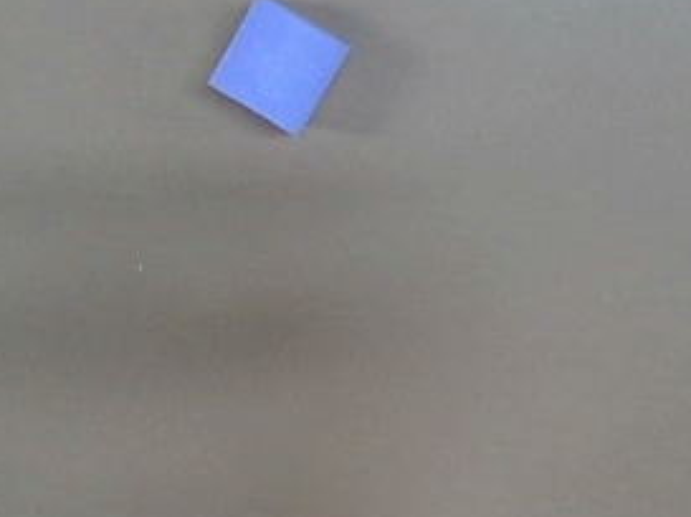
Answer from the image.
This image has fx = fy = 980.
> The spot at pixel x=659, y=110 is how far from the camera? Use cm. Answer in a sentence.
From where the picture was taken, the spot at pixel x=659, y=110 is about 61.1 centimeters away.
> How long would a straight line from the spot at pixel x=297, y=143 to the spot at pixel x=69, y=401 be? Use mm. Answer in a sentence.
The vector from the spot at pixel x=297, y=143 to the spot at pixel x=69, y=401 has a length of 241 millimeters.
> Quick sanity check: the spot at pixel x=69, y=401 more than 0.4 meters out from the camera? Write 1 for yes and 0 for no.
1
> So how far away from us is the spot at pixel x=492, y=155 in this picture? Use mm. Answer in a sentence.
The range from the camera to the spot at pixel x=492, y=155 is 627 millimeters.
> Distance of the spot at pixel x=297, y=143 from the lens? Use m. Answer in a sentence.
The spot at pixel x=297, y=143 lies at roughly 0.634 meters from the camera.
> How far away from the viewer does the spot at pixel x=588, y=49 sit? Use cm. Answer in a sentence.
The distance from the camera to the spot at pixel x=588, y=49 is 60.5 centimeters.
